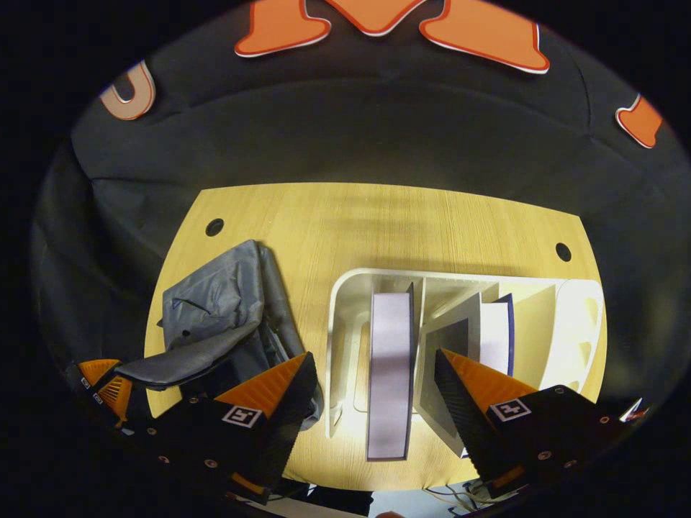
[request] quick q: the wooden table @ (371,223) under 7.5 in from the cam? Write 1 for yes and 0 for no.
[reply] 0
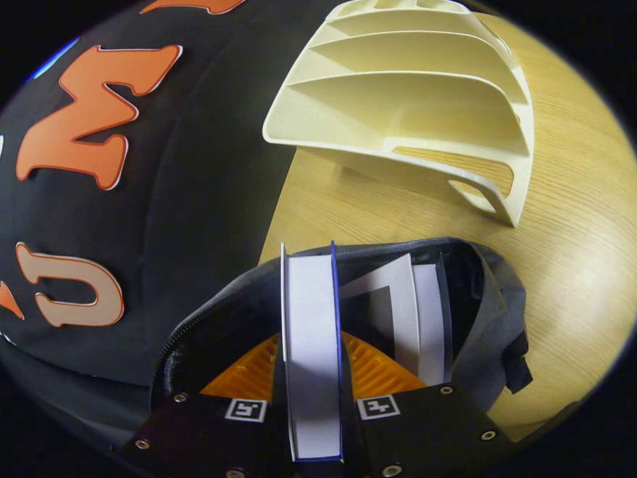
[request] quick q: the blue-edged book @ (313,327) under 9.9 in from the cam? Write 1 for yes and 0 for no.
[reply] 1
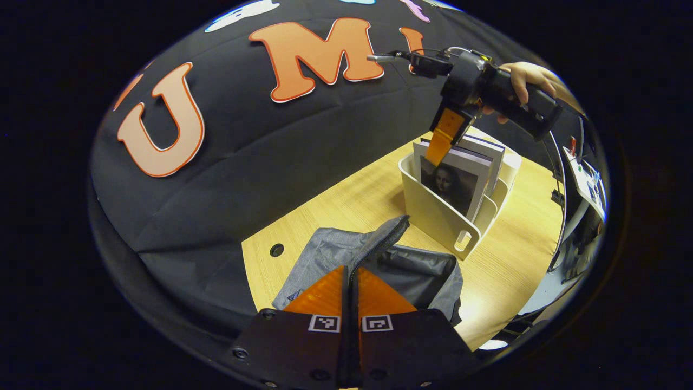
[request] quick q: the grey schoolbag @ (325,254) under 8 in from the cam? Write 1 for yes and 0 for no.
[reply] 0
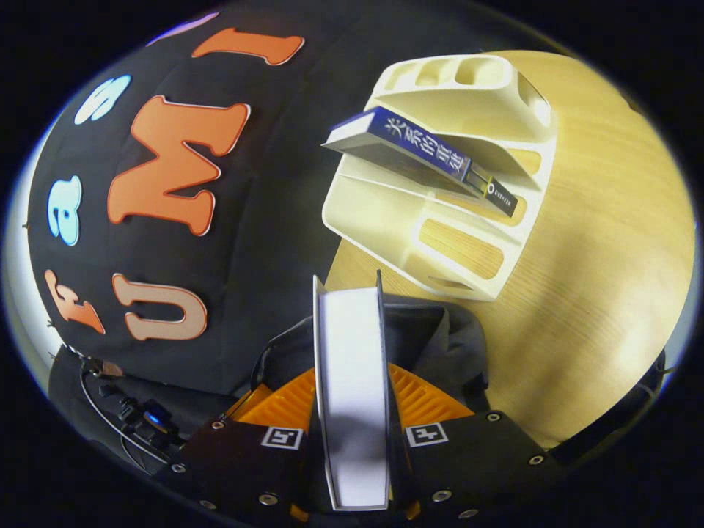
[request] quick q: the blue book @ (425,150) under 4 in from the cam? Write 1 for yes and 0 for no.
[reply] 0
